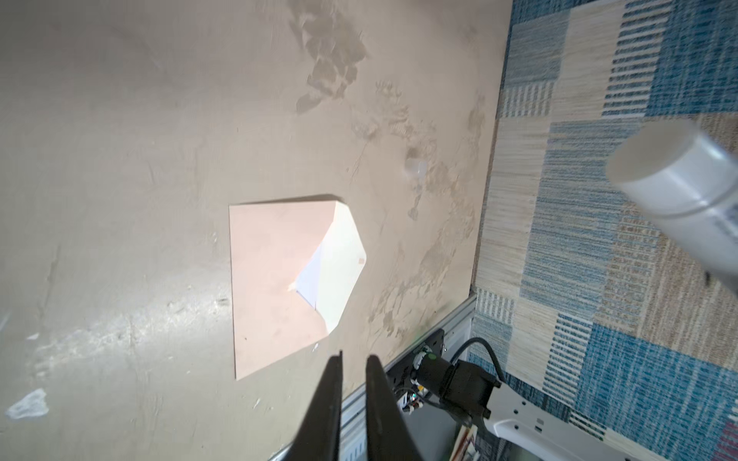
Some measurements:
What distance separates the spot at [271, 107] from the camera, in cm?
23.1 centimeters

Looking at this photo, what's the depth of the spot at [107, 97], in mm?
158 millimeters

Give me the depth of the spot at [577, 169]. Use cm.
56.1 centimeters

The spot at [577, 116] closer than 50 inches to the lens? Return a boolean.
True

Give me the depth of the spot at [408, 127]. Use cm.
37.5 centimeters

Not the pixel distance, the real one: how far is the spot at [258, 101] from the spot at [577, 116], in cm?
66.2 centimeters

